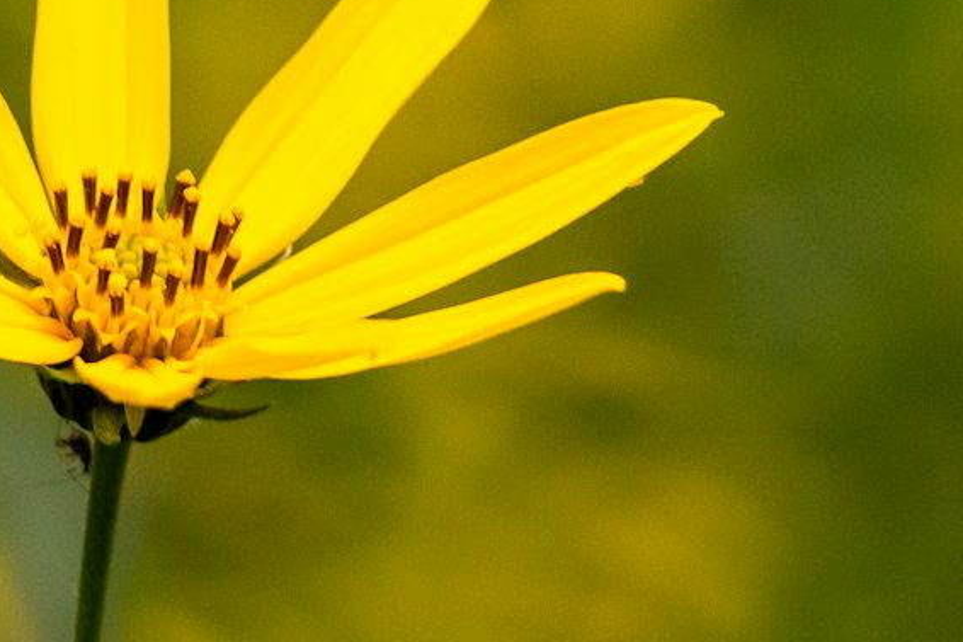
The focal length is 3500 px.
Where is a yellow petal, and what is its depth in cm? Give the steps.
Pixel: (467, 217)
Endpoints: (228, 329), (715, 108)
Apparent size = √((715 - 228)² + (329 - 108)²) = 535 px
Physical size ≈ 3.0 cm
Depth = focal length × physical size / apparent size = 3500 × 3.0 / 535 = 19.6 cm
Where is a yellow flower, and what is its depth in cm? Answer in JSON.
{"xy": [104, 149], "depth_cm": 22.2}
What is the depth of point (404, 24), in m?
0.21
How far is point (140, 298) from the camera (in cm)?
20.5
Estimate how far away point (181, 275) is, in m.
0.21
